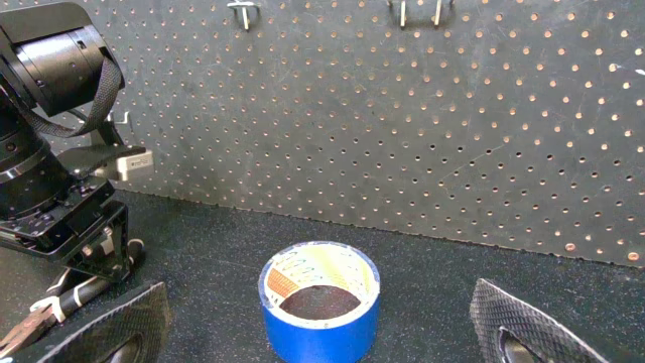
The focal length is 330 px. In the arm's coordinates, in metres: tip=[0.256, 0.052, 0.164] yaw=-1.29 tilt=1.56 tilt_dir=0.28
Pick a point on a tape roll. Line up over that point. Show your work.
Tape roll: at (321, 301)
Where the gripper would land: below the image
Error right in the image ≈ -0.006 m
Error up in the image ≈ 0.138 m
Image right, in the arm's axes = (cos(yaw), sin(yaw)) = (cos(-1.29), sin(-1.29)) = (0.277, -0.961)
Image up, in the arm's axes = (-sin(yaw), cos(yaw)) = (0.961, 0.277)
Move = error right × image right + error up × image up = -0.006 × (0.277, -0.961) + 0.138 × (0.961, 0.277) = (0.131, 0.044) m
New position = tip + move = (0.256, 0.052) + (0.131, 0.044) = (0.387, 0.096) m
Length of the move = √(0.131² + 0.044²) = 0.138 m
Already lined up (within 0.02 m)? 0.138 ≥ 0.02, so no
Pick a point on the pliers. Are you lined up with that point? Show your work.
Pliers: at (55, 301)
Where the gripper would land: below the image
Error right in the image ≈ -0.238 m
Error up in the image ≈ 0.124 m
Image right, in the arm's axes = (cos(yaw), sin(yaw)) = (cos(-1.29), sin(-1.29)) = (0.277, -0.961)
Image up, in the arm's axes = (-sin(yaw), cos(yaw)) = (0.961, 0.277)
Move = error right × image right + error up × image up = -0.238 × (0.277, -0.961) + 0.124 × (0.961, 0.277) = (0.053, 0.263) m
New position = tip + move = (0.256, 0.052) + (0.053, 0.263) = (0.309, 0.315) m
Length of the move = √(0.053² + 0.263²) = 0.268 m
Lined up (within 0.02 m)? 0.268 ≥ 0.02, so no
